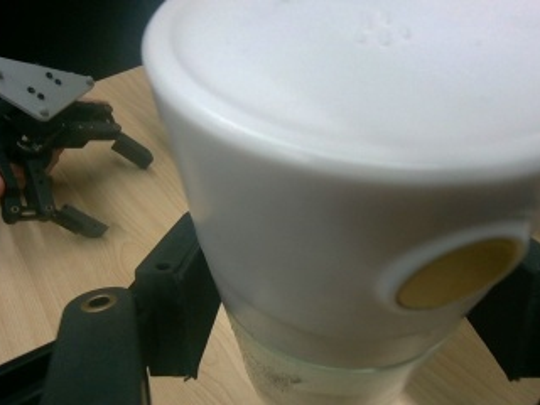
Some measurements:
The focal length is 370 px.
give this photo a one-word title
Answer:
grasp
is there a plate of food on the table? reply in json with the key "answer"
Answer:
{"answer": "no"}
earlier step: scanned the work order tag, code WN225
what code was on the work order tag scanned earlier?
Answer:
it was WN225
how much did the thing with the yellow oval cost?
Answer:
can't tell from the photo
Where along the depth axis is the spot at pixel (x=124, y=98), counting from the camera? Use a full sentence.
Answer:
The camera is separated from the spot at pixel (x=124, y=98) by 0.493 m.
